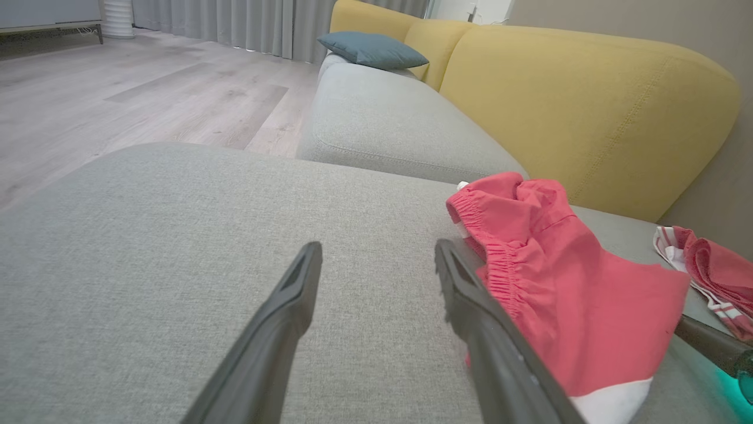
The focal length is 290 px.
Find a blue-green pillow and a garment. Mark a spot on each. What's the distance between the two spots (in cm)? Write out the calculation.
Blue-green pillow: pixel (375, 50), depth ≈ 149.9 cm
Garment: pixel (592, 304), depth ≈ 25.0 cm
Offset in the image plane ≈ 100.8 cm
Depth offset = 149.9 - 25.0 = 124.9 cm
Distance = √(offset in the image plane² + depth offset²) = √(100.8² + 124.9²) = 160.5 cm
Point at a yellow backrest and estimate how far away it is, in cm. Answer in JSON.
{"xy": [607, 108], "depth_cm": 57.9}
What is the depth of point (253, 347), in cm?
6.4
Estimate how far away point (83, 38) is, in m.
2.102
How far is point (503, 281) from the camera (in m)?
0.193
